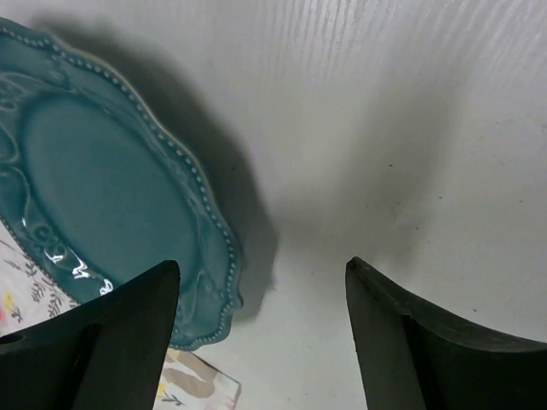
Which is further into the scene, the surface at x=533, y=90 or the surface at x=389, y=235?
surface at x=389, y=235
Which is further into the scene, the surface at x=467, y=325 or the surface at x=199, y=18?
surface at x=199, y=18
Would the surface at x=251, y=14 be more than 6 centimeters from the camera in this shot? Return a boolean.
True
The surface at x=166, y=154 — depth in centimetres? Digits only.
15.8
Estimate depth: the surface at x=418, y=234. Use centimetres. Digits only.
15.4
